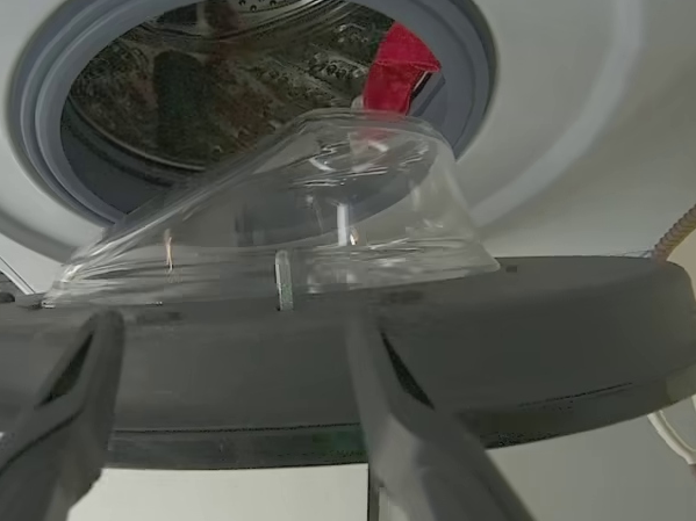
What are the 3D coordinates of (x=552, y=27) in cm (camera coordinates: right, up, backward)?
(11.6, 13.7, -37.2)

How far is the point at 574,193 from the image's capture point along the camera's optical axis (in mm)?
520

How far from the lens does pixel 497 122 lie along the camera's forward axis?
44.2 centimetres

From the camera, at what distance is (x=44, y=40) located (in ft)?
0.978

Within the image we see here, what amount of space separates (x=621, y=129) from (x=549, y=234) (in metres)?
0.143

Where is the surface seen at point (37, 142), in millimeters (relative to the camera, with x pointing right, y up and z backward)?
(-211, 83, -361)

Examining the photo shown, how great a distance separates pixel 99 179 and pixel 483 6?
28.9 centimetres

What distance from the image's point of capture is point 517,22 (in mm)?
366

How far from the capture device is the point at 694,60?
1.304ft

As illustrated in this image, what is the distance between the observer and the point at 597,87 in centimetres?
42.3

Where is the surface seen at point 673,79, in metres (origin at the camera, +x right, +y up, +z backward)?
(0.199, 0.113, -0.410)

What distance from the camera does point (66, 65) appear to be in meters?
0.310

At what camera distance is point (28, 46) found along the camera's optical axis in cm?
29.9

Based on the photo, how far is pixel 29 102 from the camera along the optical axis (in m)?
0.332
